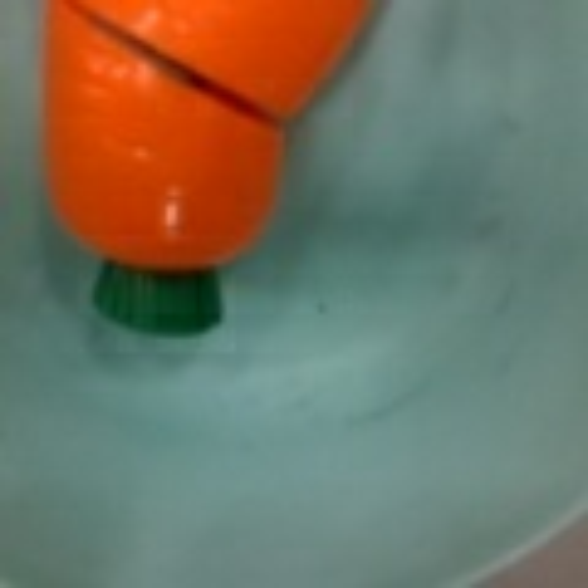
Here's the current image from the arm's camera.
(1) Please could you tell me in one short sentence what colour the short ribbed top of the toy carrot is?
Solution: The ribbed top is dark green.
(2) What's the camera's distance to the toy carrot at (183, 124) (centimetres)?
Solution: 9.9 cm
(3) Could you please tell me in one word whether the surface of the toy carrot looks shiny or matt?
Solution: Shiny
(4) What is the distance between the camera and point (51, 291) (centimetres)?
Solution: 13.6 cm
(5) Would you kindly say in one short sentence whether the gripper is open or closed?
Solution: I can't tell, as no gripper is visible in the photo.
(6) How much distance separates the camera from point (296, 159) (centimetres)?
Solution: 13.5 cm
(7) Could you estimate how far point (433, 276) is from the camera (centimetres)?
Solution: 14.0 cm
